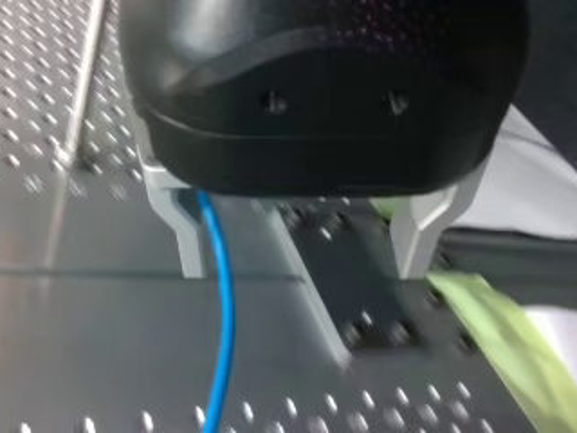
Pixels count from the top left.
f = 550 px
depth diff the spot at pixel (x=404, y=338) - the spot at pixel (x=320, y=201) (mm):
-69
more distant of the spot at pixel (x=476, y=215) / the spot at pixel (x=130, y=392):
spot at pixel (x=476, y=215)
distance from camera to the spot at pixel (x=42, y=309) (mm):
208
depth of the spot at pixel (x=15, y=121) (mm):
285
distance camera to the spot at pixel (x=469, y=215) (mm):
427
